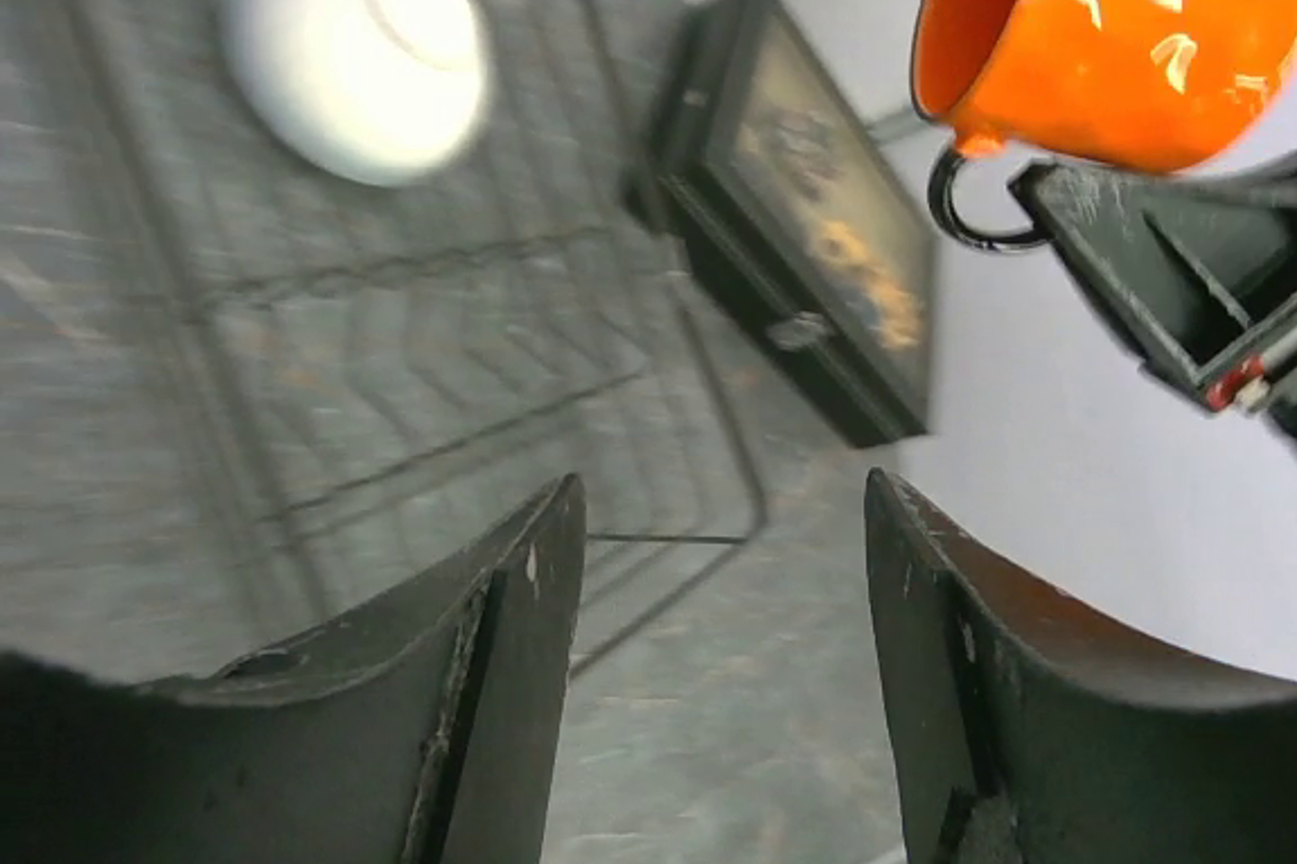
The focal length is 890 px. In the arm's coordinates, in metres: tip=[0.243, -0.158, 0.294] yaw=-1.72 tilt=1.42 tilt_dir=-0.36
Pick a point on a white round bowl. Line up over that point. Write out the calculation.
White round bowl: pixel (353, 34)
Going straight down, the gripper lands at: (88, 652)
Offset right in the picture ≈ 0.005 m
Offset up in the picture ≈ 0.243 m
Picture right, in the arm's axes = (cos(yaw), sin(yaw)) = (cos(-1.72), sin(-1.72)) = (-0.149, -0.989)
Picture up, in the arm's axes = (-sin(yaw), cos(yaw)) = (0.989, -0.149)
Move = offset right × picture right + offset up × picture up = 0.005 × (-0.149, -0.989) + 0.243 × (0.989, -0.149) = (0.240, -0.041) m
Goal = tip + move = (0.243, -0.158) + (0.240, -0.041) = (0.483, -0.199) m
Distance to move = √(0.240² + (-0.041)²) = 0.243 m
Already lined up (within 0.02 m)? 0.243 ≥ 0.02, so no
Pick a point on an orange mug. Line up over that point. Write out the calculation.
Orange mug: pixel (1119, 1)
Going straight down, the gripper lands at: (88, 652)
Offset right in the picture ≈ 0.074 m
Offset up in the picture ≈ 0.135 m
Picture right, in the arm's axes = (cos(yaw), sin(yaw)) = (cos(-1.72), sin(-1.72)) = (-0.149, -0.989)
Picture up, in the arm's axes = (-sin(yaw), cos(yaw)) = (0.989, -0.149)
Move = offset right × picture right + offset up × picture up = 0.074 × (-0.149, -0.989) + 0.135 × (0.989, -0.149) = (0.122, -0.093) m
Goal = tip + move = (0.243, -0.158) + (0.122, -0.093) = (0.365, -0.251) m
Distance to move = √(0.122² + (-0.093)²) = 0.153 m
Already lined up (within 0.02 m)? 0.153 ≥ 0.02, so no
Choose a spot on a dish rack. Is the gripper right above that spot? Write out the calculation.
Dish rack: pixel (389, 362)
Going straight down, the gripper lands at: (88, 652)
Offset right in the picture ≈ 0.092 m
Offset up in the picture ≈ 0.149 m
Picture right, in the arm's axes = (cos(yaw), sin(yaw)) = (cos(-1.72), sin(-1.72)) = (-0.149, -0.989)
Picture up, in the arm's axes = (-sin(yaw), cos(yaw)) = (0.989, -0.149)
Move = offset right × picture right + offset up × picture up = 0.092 × (-0.149, -0.989) + 0.149 × (0.989, -0.149) = (0.134, -0.113) m
Goal = tip + move = (0.243, -0.158) + (0.134, -0.113) = (0.377, -0.271) m
Distance to move = √(0.134² + (-0.113)²) = 0.175 m
Lined up (within 0.02 m)? 0.175 ≥ 0.02, so no
